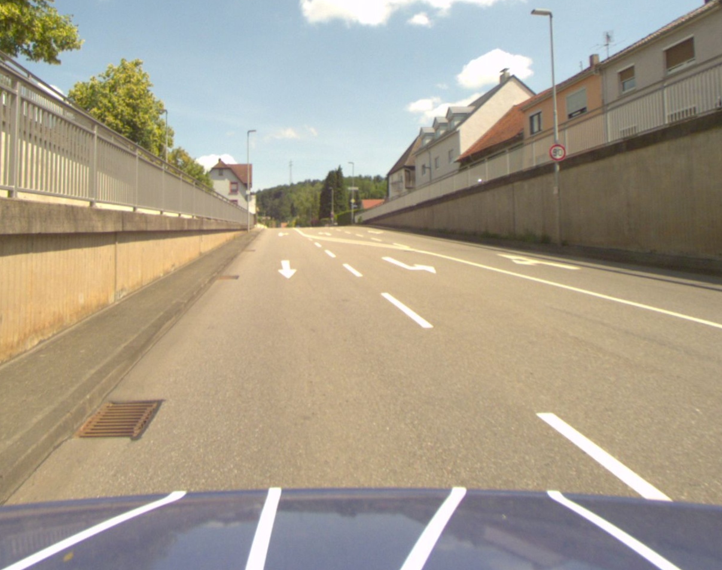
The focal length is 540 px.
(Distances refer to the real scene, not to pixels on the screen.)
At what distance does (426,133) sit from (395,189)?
45.3ft

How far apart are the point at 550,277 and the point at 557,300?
3687 millimetres

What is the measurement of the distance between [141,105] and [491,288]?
71.4ft

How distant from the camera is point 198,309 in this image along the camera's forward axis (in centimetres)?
957

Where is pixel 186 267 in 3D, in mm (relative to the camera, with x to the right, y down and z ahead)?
(-5037, -458, 14864)

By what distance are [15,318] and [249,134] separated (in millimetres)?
39280

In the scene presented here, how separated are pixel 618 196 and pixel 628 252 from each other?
1.68m

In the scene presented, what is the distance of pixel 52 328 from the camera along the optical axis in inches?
234

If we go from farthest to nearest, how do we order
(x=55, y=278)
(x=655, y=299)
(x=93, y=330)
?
(x=655, y=299) > (x=93, y=330) > (x=55, y=278)

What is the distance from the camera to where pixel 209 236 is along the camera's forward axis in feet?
64.8

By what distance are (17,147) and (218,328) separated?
150 inches

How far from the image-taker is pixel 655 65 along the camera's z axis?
2651cm

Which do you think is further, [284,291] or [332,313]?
[284,291]

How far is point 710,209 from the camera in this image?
13.8m

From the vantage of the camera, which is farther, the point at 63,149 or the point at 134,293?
the point at 134,293

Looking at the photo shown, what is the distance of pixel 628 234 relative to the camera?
1686 centimetres

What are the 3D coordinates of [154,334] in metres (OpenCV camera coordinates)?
(-2.78, 0.66, 6.98)

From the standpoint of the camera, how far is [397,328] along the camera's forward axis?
8.36 m

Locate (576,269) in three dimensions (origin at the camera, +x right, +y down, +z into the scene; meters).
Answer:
(5.57, -0.51, 15.82)

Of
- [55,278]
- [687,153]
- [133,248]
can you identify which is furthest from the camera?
[687,153]

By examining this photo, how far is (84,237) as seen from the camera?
21.6 ft

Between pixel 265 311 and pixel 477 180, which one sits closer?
pixel 265 311

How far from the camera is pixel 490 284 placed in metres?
12.9
